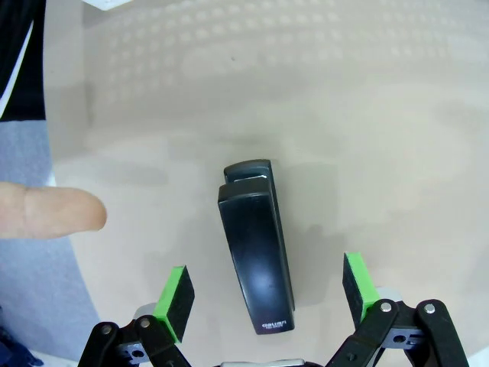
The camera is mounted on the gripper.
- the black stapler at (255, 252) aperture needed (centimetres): 2.9
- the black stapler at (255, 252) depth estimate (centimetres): 14.4
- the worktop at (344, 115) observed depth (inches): 7.2
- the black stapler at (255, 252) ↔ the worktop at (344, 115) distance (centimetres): 11.3
